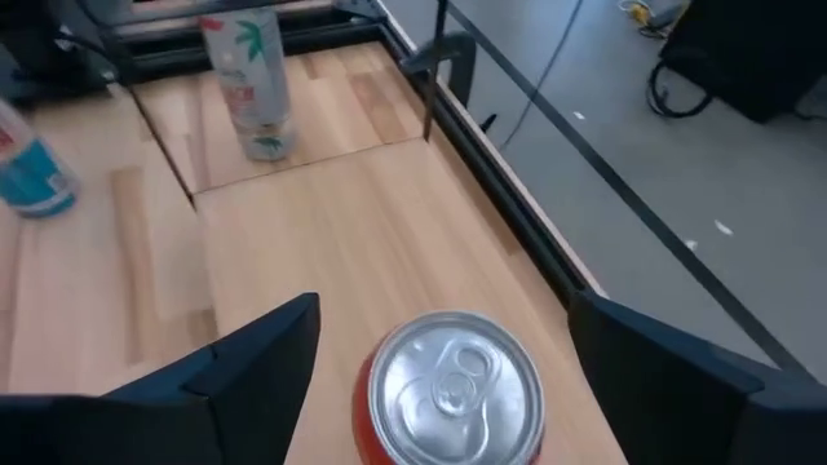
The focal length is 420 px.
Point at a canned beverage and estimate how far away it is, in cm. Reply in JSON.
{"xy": [242, 36], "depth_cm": 30.8}
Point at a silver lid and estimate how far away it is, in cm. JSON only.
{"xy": [455, 392], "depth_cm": 14.2}
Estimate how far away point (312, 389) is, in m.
0.243
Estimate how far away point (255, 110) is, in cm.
36.0
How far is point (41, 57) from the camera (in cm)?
41.3
